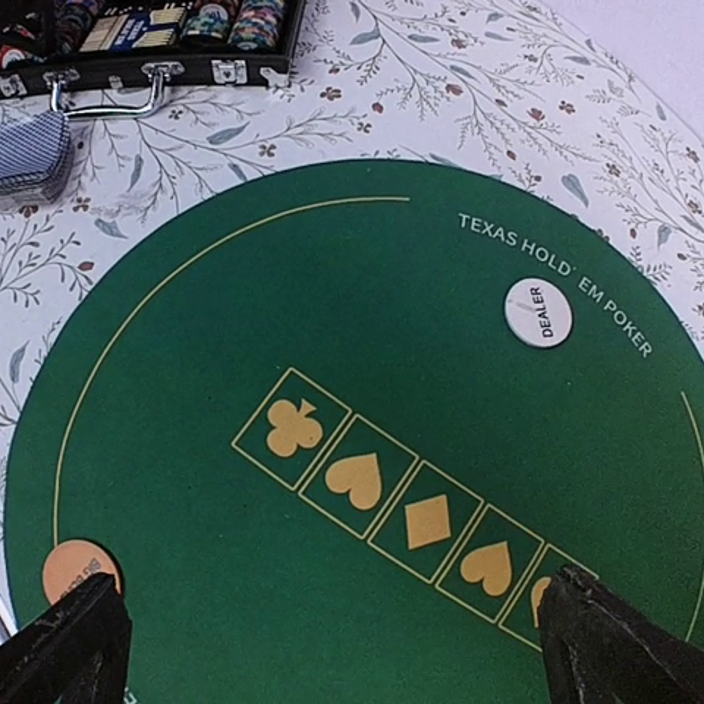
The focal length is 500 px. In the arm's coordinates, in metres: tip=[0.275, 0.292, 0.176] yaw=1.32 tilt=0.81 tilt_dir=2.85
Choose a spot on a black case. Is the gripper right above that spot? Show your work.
Black case: pixel (226, 65)
Going straight down, the gripper lands at: (319, 560)
Offset right in the image ≈ -0.068 m
Offset up in the image ≈ 0.340 m
Image right, in the arm's axes = (cos(yaw), sin(yaw)) = (cos(1.32), sin(1.32)) = (0.248, 0.969)
Image up, in the arm's axes = (-sin(yaw), cos(yaw)) = (-0.969, 0.248)
Move = offset right · image right + offset up · image up = -0.068 · (0.248, 0.969) + 0.340 · (-0.969, 0.248) = (-0.346, 0.018) m
New position = tip + move = (0.275, 0.292) + (-0.346, 0.018) = (-0.071, 0.310) m
Length of the move = √((-0.346)² + 0.018²) = 0.346 m
Lined up (within 0.02 m)? 0.346 ≥ 0.02, so no
